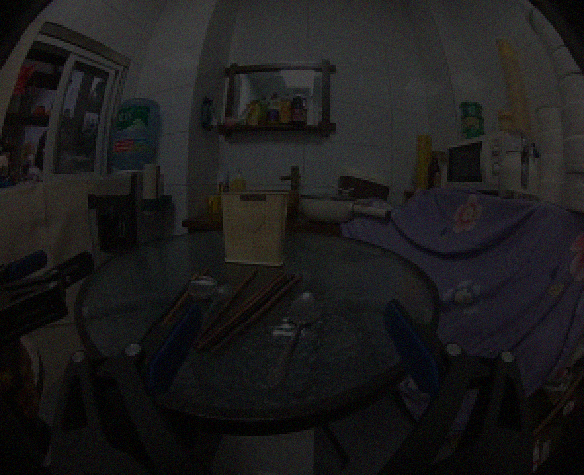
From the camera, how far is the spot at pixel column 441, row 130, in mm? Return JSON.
{"result_mm": 1100}
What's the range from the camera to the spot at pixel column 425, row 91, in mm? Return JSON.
{"result_mm": 1196}
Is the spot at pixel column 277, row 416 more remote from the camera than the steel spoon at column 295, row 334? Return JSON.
{"result": false}
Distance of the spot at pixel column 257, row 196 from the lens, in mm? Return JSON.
{"result_mm": 450}
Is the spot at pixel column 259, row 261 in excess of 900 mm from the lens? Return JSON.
{"result": false}
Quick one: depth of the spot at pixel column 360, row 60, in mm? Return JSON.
{"result_mm": 1205}
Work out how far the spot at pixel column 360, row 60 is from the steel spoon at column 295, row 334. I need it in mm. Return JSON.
{"result_mm": 1756}
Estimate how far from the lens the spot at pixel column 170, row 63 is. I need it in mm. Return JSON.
{"result_mm": 939}
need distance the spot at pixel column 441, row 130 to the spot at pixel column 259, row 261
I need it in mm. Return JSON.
{"result_mm": 1419}
